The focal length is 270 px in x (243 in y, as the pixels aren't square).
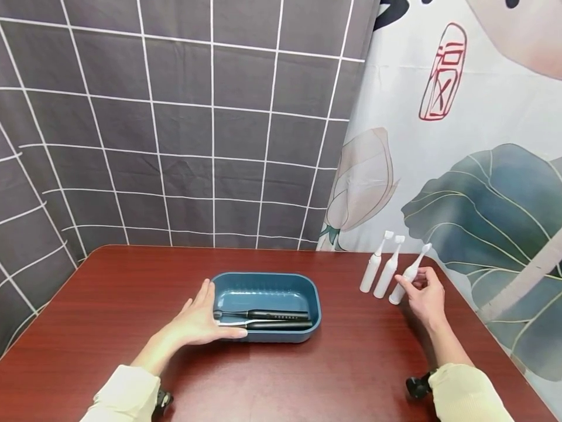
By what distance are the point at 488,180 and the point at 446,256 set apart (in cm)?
26.2

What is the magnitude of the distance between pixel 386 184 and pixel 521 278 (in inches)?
13.82

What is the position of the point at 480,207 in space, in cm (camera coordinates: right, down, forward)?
(49.2, -1.0, 69.4)

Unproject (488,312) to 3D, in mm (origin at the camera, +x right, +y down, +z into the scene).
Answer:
(482, 262, 656)

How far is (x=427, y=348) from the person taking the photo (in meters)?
0.572

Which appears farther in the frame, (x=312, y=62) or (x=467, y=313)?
(x=467, y=313)

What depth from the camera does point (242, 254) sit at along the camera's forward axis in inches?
32.19

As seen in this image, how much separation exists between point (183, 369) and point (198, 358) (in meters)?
0.032

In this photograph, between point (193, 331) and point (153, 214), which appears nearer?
point (193, 331)

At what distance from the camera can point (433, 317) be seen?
0.534 metres

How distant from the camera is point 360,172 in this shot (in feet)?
2.264

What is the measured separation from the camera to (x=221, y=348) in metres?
0.547

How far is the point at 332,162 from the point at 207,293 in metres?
0.439

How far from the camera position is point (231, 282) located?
65.1 centimetres

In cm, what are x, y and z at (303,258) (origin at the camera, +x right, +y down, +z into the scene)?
(6.6, 15.7, 82.2)

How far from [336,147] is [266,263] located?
1.346 feet

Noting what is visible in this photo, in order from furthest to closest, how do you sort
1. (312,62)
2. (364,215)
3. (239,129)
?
(364,215) > (239,129) > (312,62)

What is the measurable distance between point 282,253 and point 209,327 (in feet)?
1.268

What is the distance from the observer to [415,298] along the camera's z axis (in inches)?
22.72

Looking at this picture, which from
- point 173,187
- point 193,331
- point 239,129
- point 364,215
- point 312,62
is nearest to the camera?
point 193,331

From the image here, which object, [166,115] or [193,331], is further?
[166,115]

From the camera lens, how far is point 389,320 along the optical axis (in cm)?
62.8

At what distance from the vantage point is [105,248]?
75.5 cm
